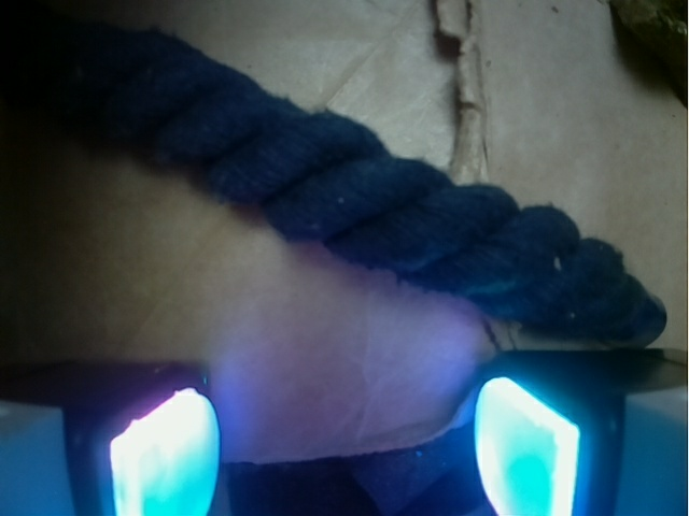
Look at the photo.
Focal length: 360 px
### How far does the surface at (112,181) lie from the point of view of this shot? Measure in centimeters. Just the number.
8.6

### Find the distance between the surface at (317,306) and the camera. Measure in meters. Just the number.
0.088

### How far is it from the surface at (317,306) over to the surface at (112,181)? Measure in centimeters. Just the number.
6.0

